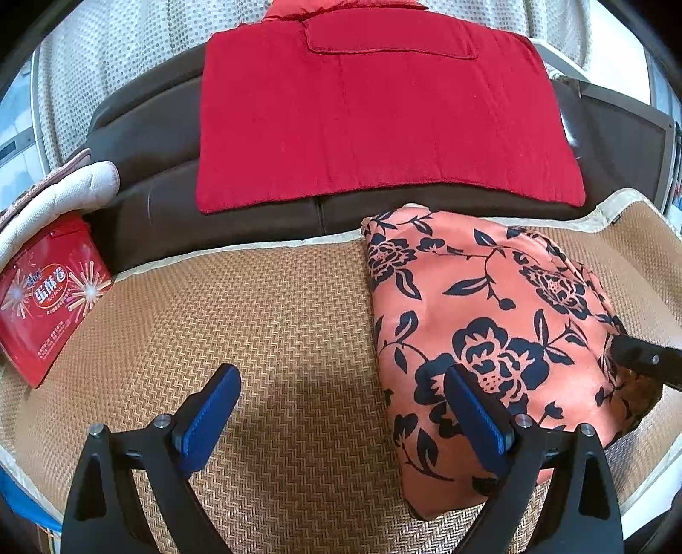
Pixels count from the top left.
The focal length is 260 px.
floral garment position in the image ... (489, 337)
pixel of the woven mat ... (298, 362)
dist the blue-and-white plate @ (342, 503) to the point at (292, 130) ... blue-and-white plate not found
